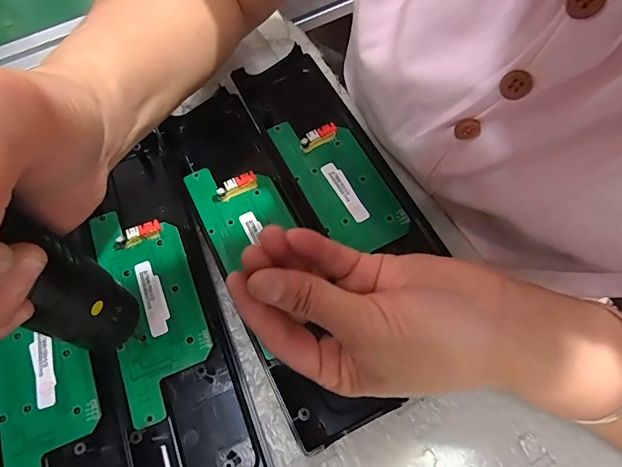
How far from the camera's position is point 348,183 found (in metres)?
0.292

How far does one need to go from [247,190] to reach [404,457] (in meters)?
0.188

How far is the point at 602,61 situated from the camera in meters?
0.156

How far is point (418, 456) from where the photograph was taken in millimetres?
235

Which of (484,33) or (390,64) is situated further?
(390,64)

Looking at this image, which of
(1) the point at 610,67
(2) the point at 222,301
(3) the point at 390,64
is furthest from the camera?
(2) the point at 222,301

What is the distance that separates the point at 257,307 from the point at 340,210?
120 mm

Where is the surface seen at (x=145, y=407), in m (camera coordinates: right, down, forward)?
(-0.094, 0.098, 0.234)

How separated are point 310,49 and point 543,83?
0.788 ft

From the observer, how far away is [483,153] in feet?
0.657

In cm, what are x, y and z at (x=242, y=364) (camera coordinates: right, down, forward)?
(-4.2, 8.0, 25.4)

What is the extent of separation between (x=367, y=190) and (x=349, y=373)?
0.136 meters

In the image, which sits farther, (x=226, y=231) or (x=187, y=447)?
(x=226, y=231)

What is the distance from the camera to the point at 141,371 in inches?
9.48

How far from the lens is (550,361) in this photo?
17.5 centimetres

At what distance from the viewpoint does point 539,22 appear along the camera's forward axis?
0.163 metres

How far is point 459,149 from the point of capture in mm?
207

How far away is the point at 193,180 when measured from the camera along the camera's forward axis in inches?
11.53

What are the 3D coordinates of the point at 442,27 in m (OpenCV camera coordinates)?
(0.055, -0.087, 0.180)

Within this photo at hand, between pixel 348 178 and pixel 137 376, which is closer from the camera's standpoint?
pixel 137 376

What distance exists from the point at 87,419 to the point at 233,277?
5.30 inches

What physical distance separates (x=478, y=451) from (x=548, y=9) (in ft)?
0.711

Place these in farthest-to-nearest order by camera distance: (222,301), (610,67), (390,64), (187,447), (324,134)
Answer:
(324,134) → (222,301) → (187,447) → (390,64) → (610,67)
